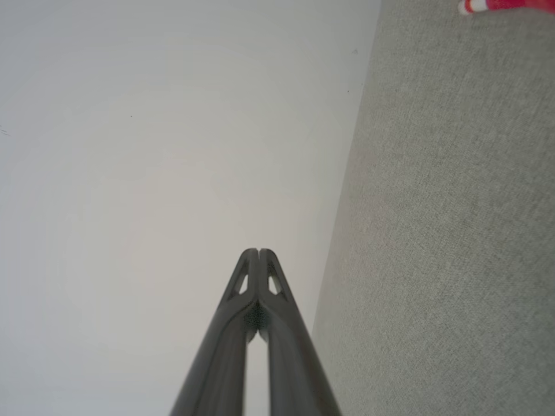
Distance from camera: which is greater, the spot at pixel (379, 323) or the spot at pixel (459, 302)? the spot at pixel (379, 323)
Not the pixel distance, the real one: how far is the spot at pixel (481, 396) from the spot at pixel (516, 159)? 12.3 centimetres
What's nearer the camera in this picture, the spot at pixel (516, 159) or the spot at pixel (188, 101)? the spot at pixel (516, 159)
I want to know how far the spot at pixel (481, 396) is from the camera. 14.7 centimetres
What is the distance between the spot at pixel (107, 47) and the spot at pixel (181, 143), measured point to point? 19.5 centimetres
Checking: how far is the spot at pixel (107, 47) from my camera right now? 47.7 centimetres
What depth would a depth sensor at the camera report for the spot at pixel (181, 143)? 56.1 centimetres
